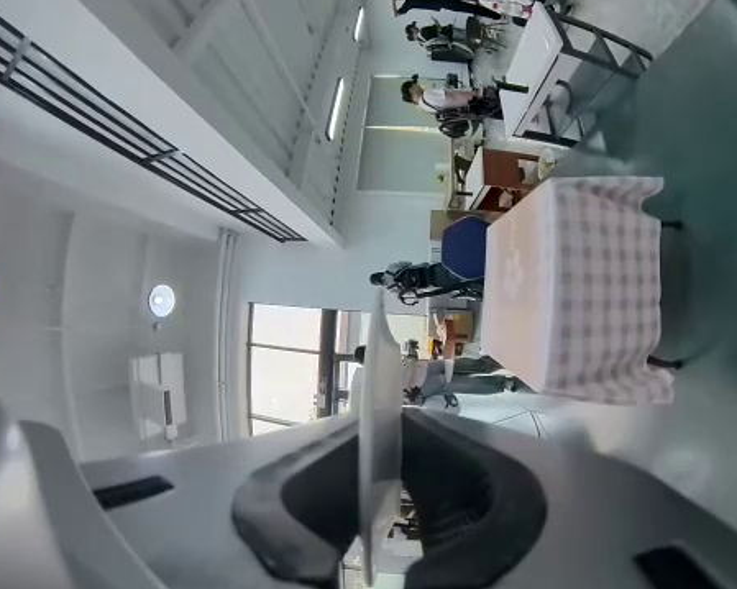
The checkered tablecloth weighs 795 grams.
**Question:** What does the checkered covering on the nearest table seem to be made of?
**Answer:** It seems to be made of fabric.

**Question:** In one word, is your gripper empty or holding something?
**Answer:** Holding

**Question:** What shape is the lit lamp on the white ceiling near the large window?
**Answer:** The lamp is round.

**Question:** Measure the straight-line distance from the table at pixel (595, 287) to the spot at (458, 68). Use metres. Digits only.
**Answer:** 6.8

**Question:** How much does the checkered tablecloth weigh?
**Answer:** 795 grams

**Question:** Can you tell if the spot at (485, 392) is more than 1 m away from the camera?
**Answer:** yes

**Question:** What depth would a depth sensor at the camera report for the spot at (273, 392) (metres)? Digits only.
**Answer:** 5.0

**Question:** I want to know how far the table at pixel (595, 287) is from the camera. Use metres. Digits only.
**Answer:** 0.5

